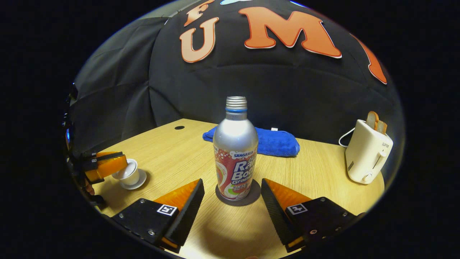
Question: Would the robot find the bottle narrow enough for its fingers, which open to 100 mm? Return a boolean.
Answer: True

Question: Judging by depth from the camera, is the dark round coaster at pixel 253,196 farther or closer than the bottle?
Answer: farther

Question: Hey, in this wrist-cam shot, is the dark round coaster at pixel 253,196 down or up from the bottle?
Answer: down

